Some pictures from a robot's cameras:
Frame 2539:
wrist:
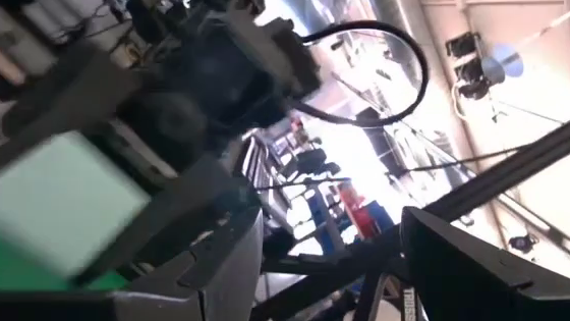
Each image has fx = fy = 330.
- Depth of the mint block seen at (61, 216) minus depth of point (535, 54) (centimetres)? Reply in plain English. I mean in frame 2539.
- Roughly -267.5 cm.
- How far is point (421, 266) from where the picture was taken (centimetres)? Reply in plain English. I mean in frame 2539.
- About 8.8 cm from the camera.
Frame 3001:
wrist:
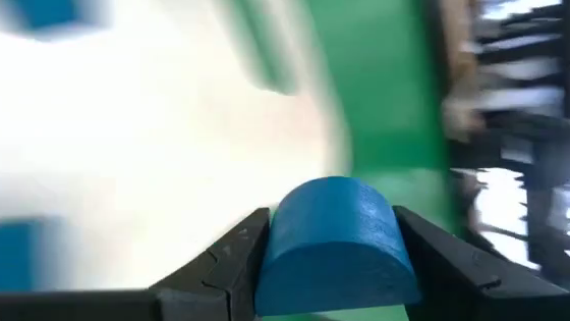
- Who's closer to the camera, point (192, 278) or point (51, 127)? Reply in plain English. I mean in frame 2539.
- Point (192, 278) is closer.
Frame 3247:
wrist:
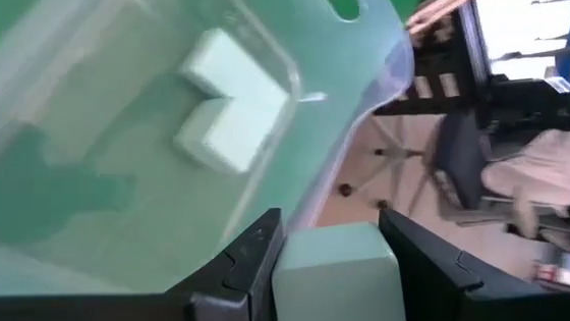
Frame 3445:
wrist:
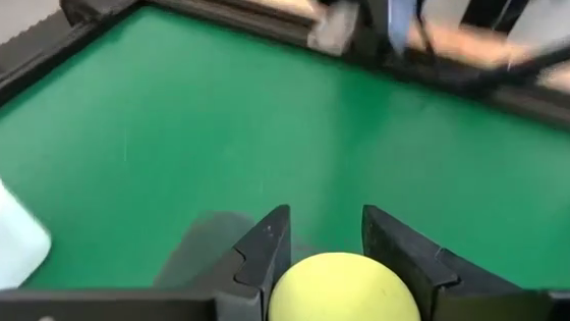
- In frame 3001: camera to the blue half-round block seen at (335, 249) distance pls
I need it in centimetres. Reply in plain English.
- Roughly 7.2 cm.
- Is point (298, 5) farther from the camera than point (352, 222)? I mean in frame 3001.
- yes
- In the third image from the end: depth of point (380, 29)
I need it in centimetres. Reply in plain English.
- I'd estimate 34.6 cm.
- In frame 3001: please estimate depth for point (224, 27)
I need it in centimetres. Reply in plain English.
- 20.4 cm or so.
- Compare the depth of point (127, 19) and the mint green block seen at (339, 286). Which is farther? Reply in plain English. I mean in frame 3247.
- I'd go with point (127, 19).
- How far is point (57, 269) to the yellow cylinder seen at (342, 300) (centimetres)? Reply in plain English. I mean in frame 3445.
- Somewhere around 30.5 cm.
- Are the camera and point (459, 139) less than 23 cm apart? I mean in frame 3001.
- no
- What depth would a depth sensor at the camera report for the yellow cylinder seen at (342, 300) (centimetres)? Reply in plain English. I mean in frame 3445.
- Around 7.0 cm.
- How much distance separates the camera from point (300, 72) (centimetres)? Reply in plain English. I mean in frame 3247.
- Estimated at 24.1 cm.
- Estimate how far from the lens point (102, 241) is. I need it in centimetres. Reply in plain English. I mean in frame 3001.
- It's about 15.6 cm away.
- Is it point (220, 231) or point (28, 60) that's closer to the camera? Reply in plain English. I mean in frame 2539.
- Point (220, 231), I think.
